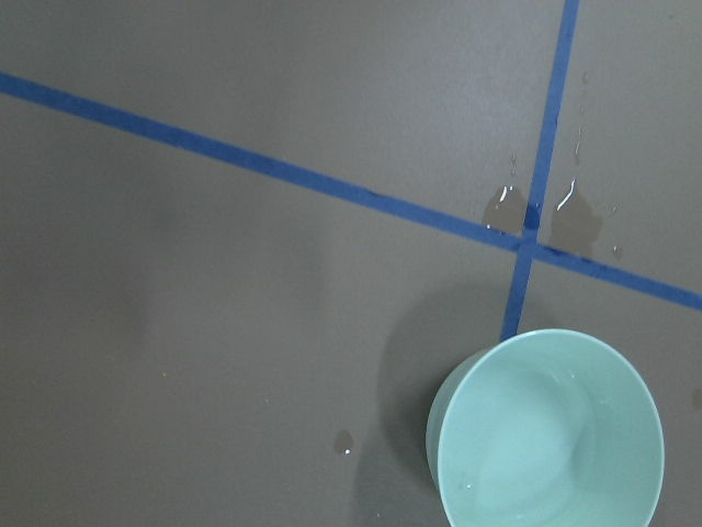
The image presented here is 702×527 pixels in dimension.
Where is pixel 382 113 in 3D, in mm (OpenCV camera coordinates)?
(18, -86, 287)

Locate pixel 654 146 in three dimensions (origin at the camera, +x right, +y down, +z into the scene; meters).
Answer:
(0.194, -0.076, 0.324)

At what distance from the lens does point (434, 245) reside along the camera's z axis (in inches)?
11.28

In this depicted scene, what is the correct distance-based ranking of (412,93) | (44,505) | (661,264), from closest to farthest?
1. (44,505)
2. (412,93)
3. (661,264)

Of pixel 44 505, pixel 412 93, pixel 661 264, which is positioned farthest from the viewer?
pixel 661 264

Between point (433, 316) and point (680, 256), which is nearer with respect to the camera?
point (433, 316)

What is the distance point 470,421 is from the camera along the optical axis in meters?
0.274

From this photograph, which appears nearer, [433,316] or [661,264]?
[433,316]

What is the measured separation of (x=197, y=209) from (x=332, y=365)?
0.351 feet

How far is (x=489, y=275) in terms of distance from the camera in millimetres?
292

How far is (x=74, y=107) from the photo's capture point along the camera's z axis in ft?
0.833

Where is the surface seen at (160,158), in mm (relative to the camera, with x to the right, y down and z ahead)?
(-97, -55, 260)

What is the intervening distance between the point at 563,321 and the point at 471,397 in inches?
2.97

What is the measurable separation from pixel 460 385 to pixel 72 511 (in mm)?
189

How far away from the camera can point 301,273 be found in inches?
10.60

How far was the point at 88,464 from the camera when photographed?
0.787 ft

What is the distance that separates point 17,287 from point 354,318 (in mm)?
165

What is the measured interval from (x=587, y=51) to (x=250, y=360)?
0.914 feet

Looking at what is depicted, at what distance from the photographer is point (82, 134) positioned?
25.3 centimetres

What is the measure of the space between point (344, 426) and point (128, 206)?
0.157m

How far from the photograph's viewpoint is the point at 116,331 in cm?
24.8

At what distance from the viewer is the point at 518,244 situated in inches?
11.71
